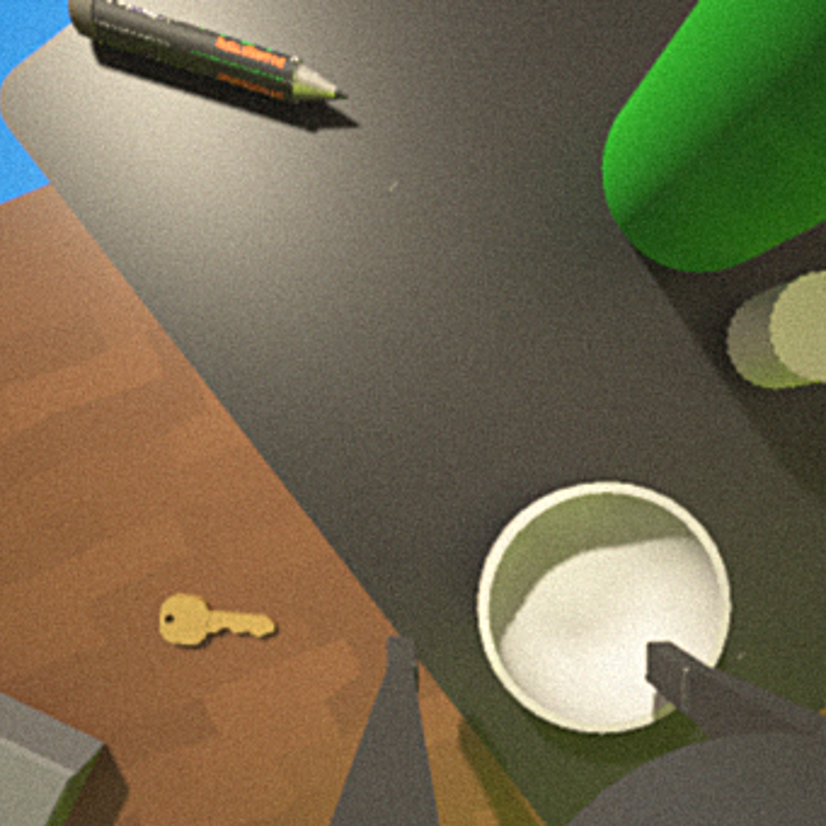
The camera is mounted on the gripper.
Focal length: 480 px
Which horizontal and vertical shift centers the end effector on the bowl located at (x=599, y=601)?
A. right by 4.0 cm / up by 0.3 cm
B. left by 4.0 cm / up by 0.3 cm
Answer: A
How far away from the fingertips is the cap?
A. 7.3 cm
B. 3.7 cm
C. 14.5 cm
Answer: C
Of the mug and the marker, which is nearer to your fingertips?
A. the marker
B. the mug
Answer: B
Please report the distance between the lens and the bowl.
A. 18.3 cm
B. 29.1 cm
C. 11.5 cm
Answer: A
